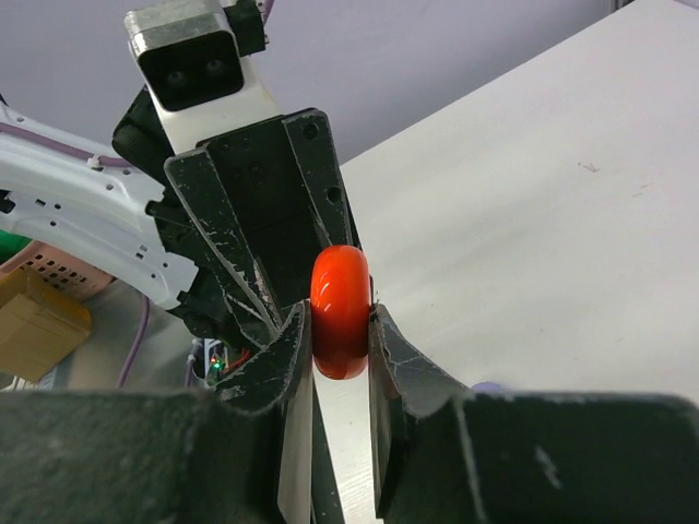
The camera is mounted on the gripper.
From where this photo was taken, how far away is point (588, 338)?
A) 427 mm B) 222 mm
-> A
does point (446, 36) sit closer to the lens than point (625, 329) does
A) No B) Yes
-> A
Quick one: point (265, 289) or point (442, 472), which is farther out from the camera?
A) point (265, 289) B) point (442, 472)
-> A
